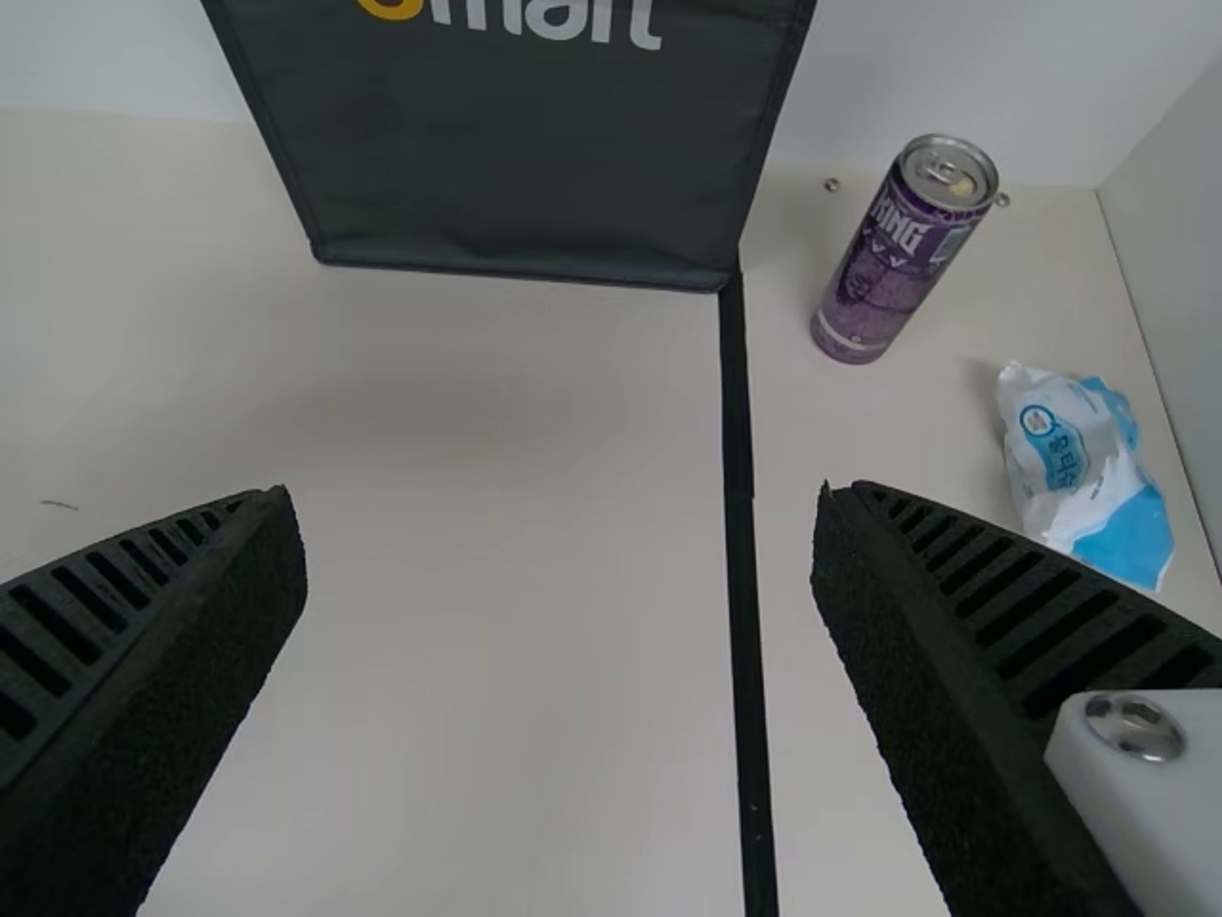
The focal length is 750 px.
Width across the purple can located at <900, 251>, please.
About 5.6 cm
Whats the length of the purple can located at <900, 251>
About 15.7 cm
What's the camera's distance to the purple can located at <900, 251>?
About 41.9 cm
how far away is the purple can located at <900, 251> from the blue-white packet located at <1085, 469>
About 17.2 cm
